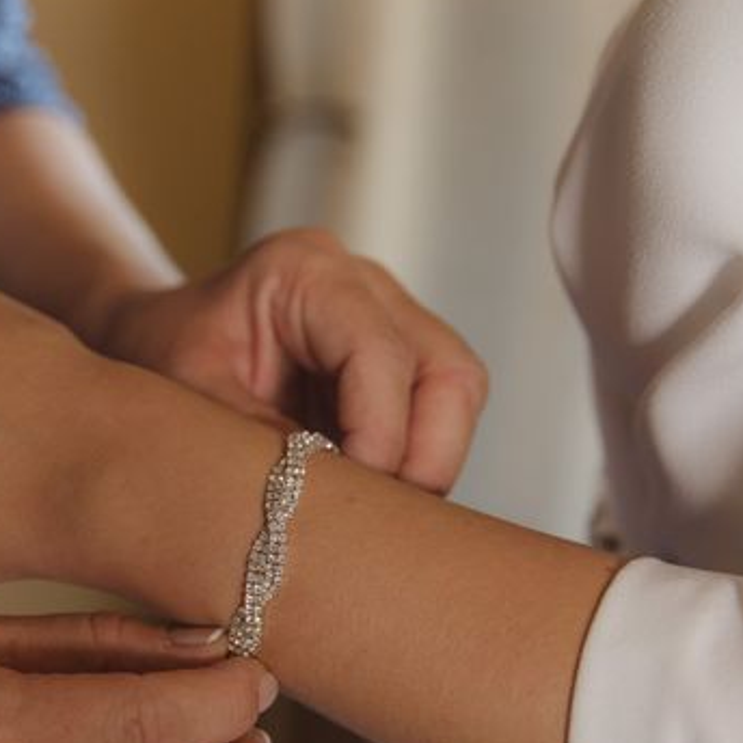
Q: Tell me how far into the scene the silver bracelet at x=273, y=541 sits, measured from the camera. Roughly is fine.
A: 575 millimeters.
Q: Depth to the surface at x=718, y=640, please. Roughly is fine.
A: 543 millimeters.
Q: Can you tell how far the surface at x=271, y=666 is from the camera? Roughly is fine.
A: 581 millimeters.
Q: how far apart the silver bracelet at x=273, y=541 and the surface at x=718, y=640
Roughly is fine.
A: 107 millimeters.
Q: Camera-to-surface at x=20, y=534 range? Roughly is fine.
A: 598 millimeters.
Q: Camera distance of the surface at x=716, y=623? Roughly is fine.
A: 546 millimeters.
